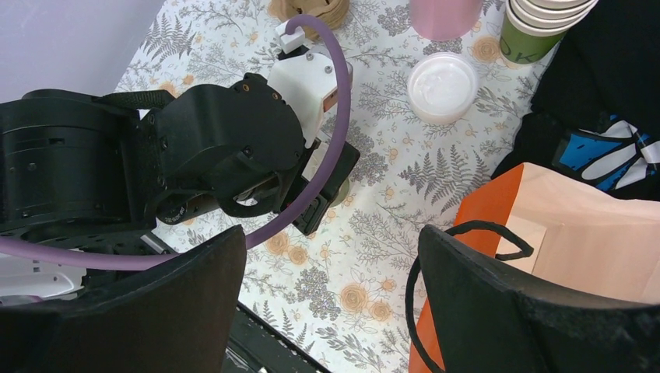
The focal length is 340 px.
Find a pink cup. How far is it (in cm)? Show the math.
Position in the image: (443, 19)
Endpoints: (410, 20), (476, 20)
Apparent size = 476 - 410 = 66 px
Actual size ≈ 9.4 cm
Distance from the camera = focal length · actual size / apparent size = 340 · 9.4 / 66 = 48.4 cm
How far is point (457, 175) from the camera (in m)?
0.476
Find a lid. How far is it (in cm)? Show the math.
Position in the image: (443, 81)
Endpoints: (443, 52), (443, 123)
Apparent size = 123 - 52 = 71 px
Actual size ≈ 9.7 cm
Distance from the camera = focal length · actual size / apparent size = 340 · 9.7 / 71 = 46.5 cm
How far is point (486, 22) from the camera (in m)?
0.494
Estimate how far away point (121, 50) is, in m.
0.683
